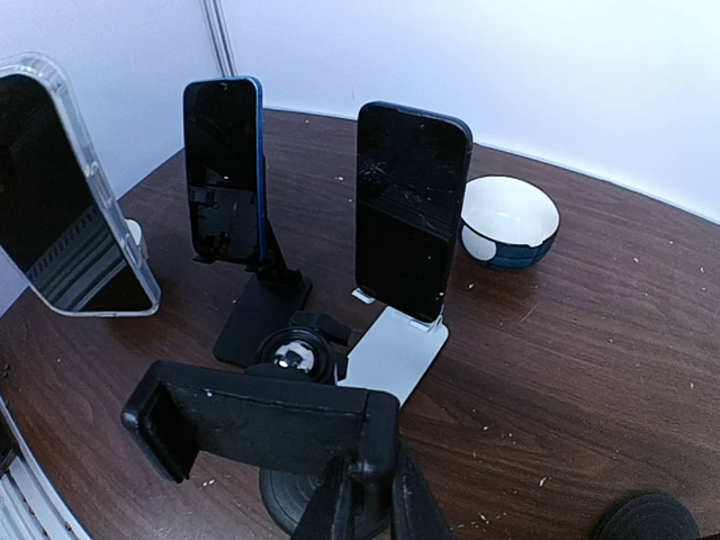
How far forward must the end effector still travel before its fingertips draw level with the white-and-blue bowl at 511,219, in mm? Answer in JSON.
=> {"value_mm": 340}
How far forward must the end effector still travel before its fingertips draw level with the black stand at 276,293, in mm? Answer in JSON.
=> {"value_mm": 286}
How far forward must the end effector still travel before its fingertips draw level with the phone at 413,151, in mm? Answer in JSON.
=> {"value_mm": 153}
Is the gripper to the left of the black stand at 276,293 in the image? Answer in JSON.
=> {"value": false}
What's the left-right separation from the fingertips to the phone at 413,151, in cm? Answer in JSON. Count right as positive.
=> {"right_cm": 2.5}
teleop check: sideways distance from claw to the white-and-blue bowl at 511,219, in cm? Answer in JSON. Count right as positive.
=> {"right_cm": 16.4}
